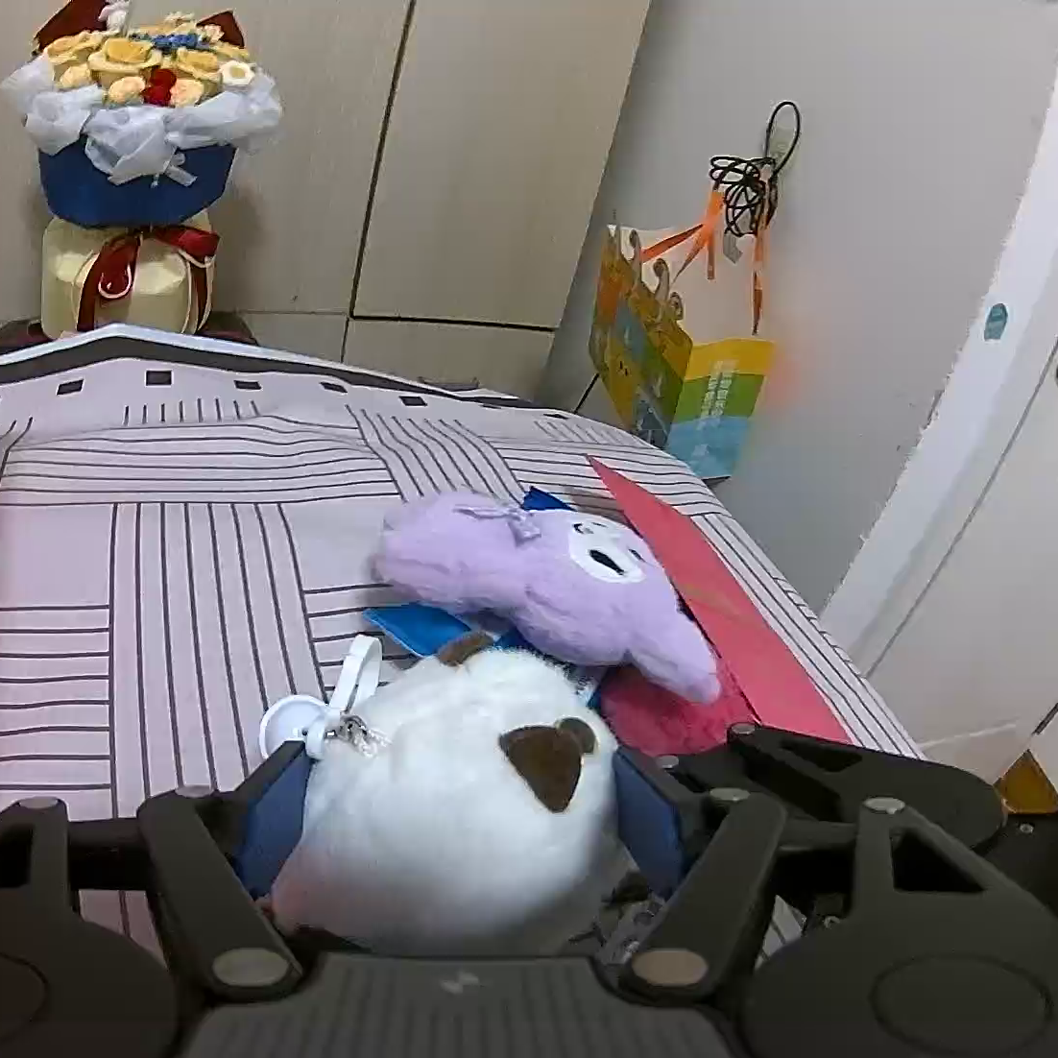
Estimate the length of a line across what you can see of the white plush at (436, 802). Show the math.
True size ≈ 6.1 cm
Endpoints: (305, 802), (613, 802)
Apparent size = 613 - 305 = 308 px
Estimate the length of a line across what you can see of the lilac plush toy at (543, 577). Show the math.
True size ≈ 10.0 cm
Endpoints: (384, 529), (692, 622)
Apparent size = √((692 - 384)² + (622 - 529)²) = 322 px
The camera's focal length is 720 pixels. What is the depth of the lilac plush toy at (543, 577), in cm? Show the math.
Depth = focal length · true size / apparent size = 720 · 10.0 / 322 = 22.4 cm
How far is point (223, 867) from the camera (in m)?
0.080
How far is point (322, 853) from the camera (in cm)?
13.1
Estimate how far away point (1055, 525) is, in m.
0.654
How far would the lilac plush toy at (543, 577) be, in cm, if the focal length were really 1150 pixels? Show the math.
Depth = focal length · true size / apparent size = 1150 · 10.0 / 322 = 35.7 cm
